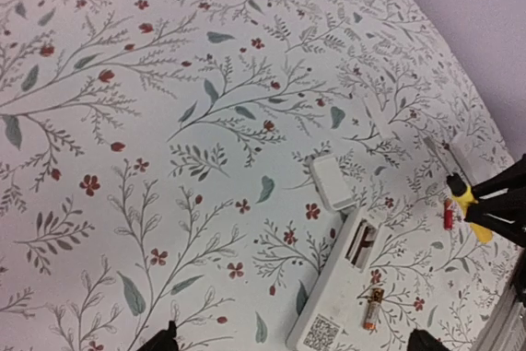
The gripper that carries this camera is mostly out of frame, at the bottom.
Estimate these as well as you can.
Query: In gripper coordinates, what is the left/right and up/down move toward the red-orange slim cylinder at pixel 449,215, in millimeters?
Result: Right 208 mm / down 108 mm
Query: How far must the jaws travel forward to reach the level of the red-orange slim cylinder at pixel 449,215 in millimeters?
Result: 271 mm
